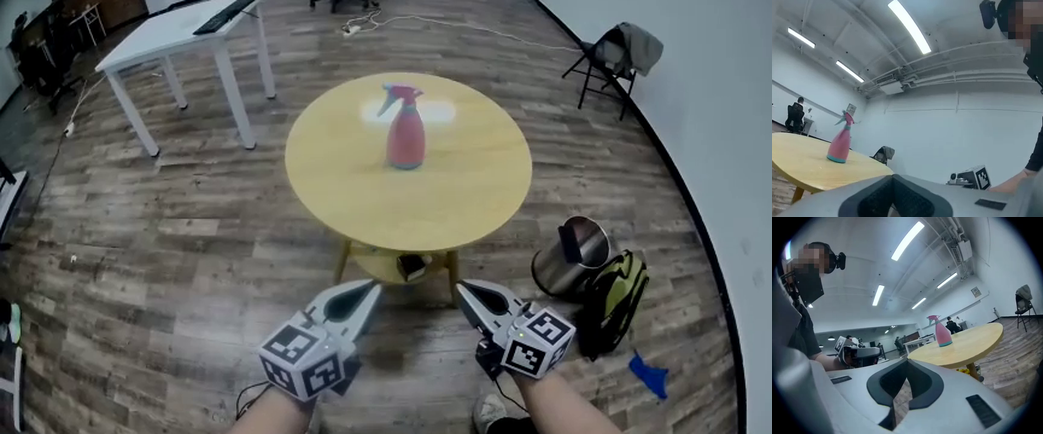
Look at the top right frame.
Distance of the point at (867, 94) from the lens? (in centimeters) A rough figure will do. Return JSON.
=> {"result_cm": 595}
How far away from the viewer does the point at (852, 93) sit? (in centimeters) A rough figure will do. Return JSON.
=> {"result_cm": 534}
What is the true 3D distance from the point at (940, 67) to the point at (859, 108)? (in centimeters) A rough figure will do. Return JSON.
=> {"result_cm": 512}
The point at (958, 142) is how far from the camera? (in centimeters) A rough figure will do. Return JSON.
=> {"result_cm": 232}
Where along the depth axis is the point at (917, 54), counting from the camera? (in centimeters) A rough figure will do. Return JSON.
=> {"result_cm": 339}
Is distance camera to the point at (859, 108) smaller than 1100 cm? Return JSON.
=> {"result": true}
